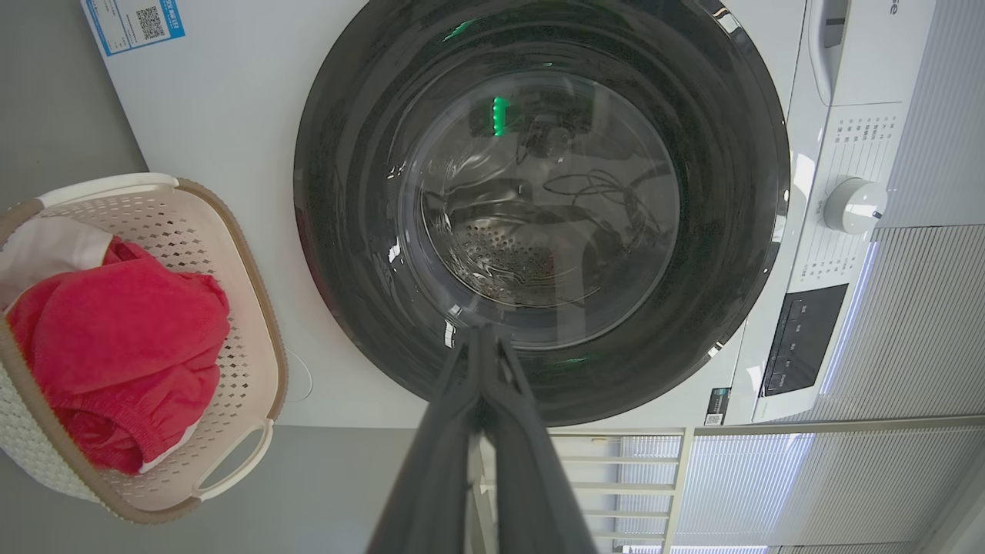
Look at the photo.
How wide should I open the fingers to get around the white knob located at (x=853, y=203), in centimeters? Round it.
Somewhere near 5 cm.

